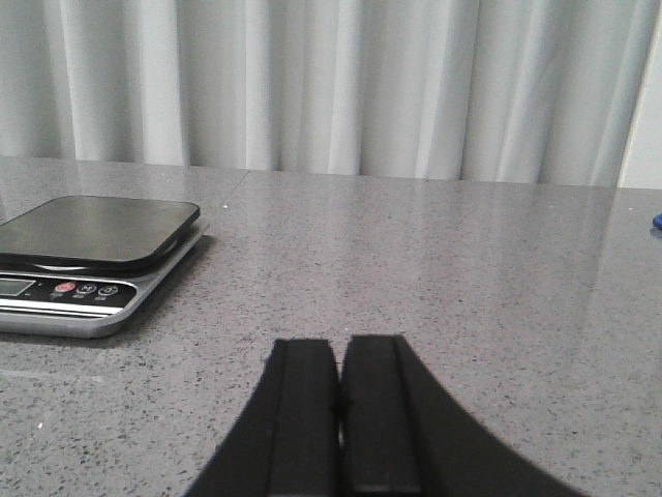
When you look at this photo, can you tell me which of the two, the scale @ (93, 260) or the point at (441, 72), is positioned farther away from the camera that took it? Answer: The point at (441, 72)
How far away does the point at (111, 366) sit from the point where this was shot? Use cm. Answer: 29.8 cm
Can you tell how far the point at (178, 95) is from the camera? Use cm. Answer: 76.2 cm
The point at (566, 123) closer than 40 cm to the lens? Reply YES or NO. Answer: NO
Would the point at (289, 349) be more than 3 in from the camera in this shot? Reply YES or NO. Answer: YES
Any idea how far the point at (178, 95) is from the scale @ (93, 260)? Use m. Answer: 0.471 m
